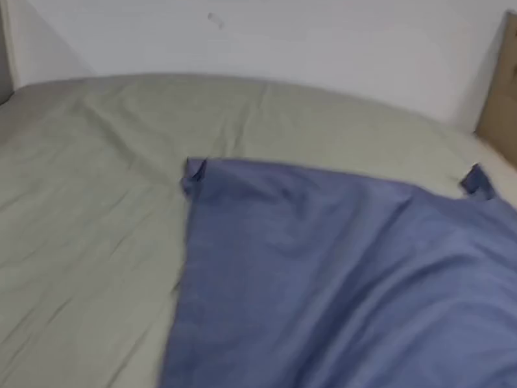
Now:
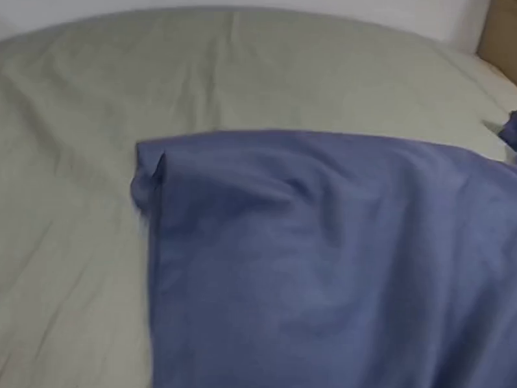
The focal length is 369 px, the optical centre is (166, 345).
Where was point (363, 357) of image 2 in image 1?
[312, 267]
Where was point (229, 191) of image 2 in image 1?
[242, 185]
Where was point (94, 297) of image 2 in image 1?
[154, 227]
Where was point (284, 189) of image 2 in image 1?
[276, 190]
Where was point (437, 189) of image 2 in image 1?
[383, 201]
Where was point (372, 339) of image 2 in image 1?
[319, 261]
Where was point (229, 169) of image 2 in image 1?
[243, 174]
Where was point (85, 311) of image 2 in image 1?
[148, 233]
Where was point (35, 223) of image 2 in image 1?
[116, 191]
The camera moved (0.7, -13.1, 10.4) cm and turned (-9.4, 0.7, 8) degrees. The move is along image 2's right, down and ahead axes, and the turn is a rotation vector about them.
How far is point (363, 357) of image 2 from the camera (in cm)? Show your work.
Match in image 1: (312, 267)
Lens distortion: too large to triangulate
Estimated depth ≈ 16.5 cm
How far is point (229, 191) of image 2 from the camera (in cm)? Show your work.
Match in image 1: (242, 185)
Lens distortion: too large to triangulate
Estimated depth ≈ 20.8 cm
